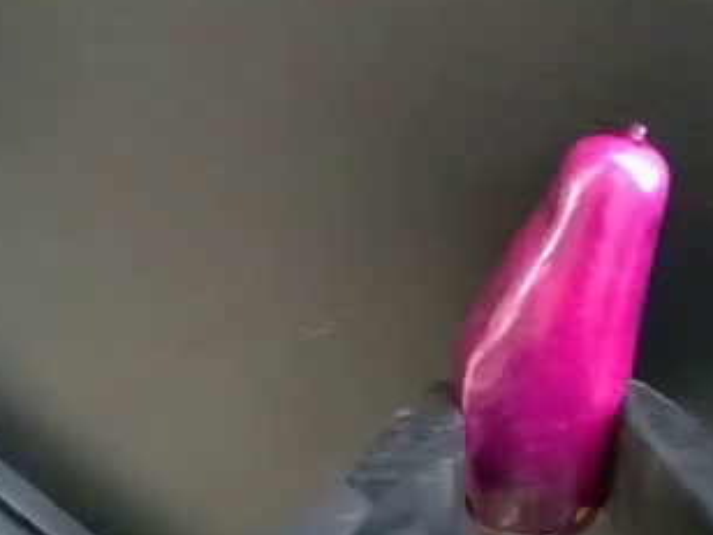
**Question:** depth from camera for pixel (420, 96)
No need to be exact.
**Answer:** approximately 4 inches

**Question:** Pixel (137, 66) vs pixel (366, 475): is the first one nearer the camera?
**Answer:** no

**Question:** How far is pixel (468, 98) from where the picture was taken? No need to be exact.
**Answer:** approximately 4 inches

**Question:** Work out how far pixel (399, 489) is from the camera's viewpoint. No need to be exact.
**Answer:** approximately 3 inches

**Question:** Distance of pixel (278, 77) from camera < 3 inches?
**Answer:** no

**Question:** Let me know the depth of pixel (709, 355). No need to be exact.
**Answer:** approximately 4 inches

